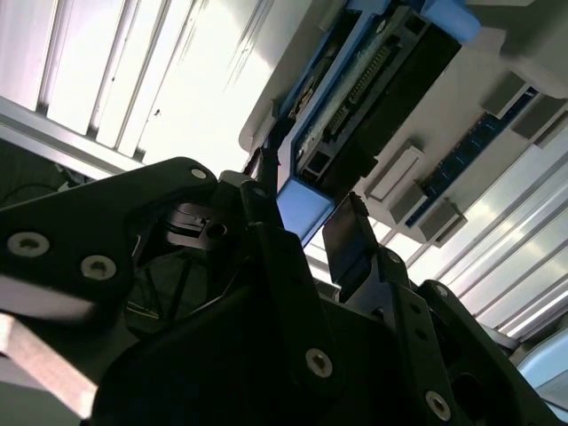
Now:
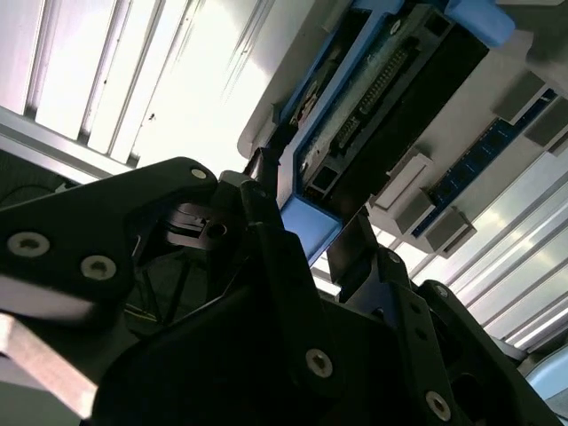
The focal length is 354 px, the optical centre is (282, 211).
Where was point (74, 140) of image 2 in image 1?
[84, 135]
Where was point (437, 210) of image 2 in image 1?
[429, 201]
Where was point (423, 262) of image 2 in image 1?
[417, 252]
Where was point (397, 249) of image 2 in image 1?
[392, 241]
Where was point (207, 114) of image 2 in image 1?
[210, 110]
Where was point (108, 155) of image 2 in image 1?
[116, 149]
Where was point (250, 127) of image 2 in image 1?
[251, 122]
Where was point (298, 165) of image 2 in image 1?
[295, 152]
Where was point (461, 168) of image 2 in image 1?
[451, 160]
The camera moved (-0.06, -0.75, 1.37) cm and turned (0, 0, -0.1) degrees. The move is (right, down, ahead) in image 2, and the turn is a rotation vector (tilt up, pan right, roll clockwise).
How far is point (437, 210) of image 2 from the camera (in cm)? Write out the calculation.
Same point in image 1: (429, 201)
Lens distortion: small
Without the rotation = (429, 201) rotated by (0, 0, 0.1) degrees = (429, 201)
Shift in y = 201 - 210 = -9 px, too small to triangulate
Depth by eye ≈ 27.4 cm
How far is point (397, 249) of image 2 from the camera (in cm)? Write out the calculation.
Same point in image 1: (392, 241)
Lens distortion: small
Without the rotation = (392, 241) rotated by (0, 0, 0.1) degrees = (392, 241)
Shift in y = 241 - 249 = -8 px, too small to triangulate
Depth by eye ≈ 33.4 cm
